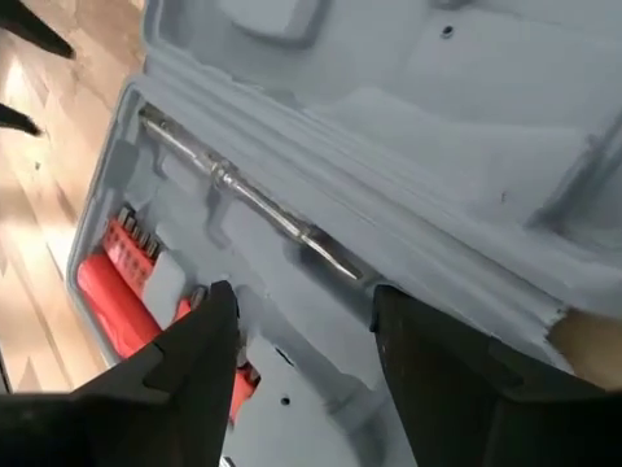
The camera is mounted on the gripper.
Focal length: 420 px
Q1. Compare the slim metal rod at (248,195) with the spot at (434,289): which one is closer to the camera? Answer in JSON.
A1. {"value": "spot at (434,289)"}

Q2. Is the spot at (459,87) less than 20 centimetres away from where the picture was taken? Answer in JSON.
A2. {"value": true}

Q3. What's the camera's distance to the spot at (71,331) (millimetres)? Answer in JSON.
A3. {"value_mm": 264}

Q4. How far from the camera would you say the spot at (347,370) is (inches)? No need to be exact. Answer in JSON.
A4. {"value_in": 5}

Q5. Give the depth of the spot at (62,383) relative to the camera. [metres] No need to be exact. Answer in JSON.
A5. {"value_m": 0.27}

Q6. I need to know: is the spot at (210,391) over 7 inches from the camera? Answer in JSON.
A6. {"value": false}

